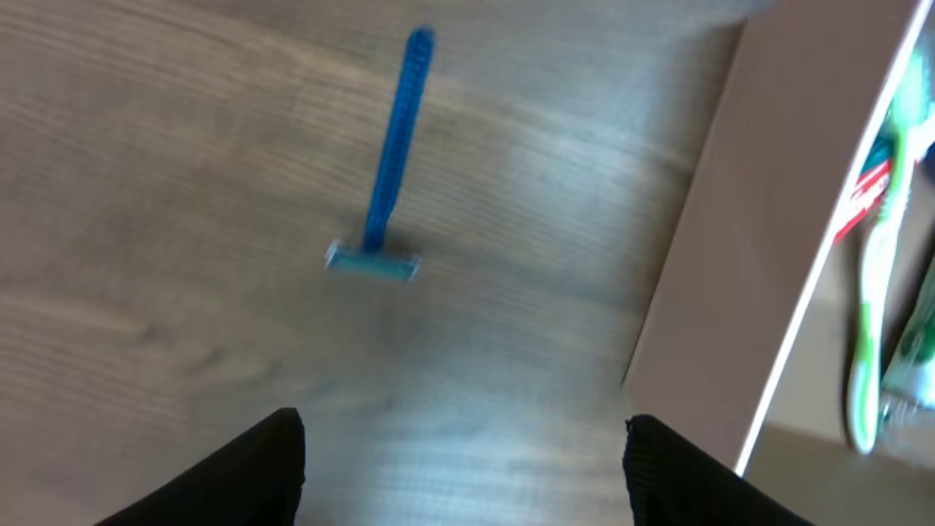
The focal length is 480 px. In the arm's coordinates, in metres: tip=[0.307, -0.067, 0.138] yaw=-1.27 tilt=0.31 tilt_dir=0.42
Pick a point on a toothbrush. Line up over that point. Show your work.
Toothbrush: at (907, 116)
Spot straight below the gripper: (478, 289)
Error right in the picture ≈ 0.169 m
Error up in the picture ≈ 0.080 m
Picture right, in the arm's axes = (cos(yaw), sin(yaw)) = (cos(-1.27), sin(-1.27)) = (0.296, -0.955)
Picture up, in the arm's axes = (-sin(yaw), cos(yaw)) = (0.955, 0.296)
Move = error right × picture right + error up × picture up = 0.169 × (0.296, -0.955) + 0.080 × (0.955, 0.296) = (0.126, -0.138) m
Goal = tip + move = (0.307, -0.067) + (0.126, -0.138) = (0.433, -0.205) m
Distance to move = √(0.126² + (-0.138)²) = 0.187 m
Lined up before moving (within 0.02 m)? 0.187 ≥ 0.02, so no
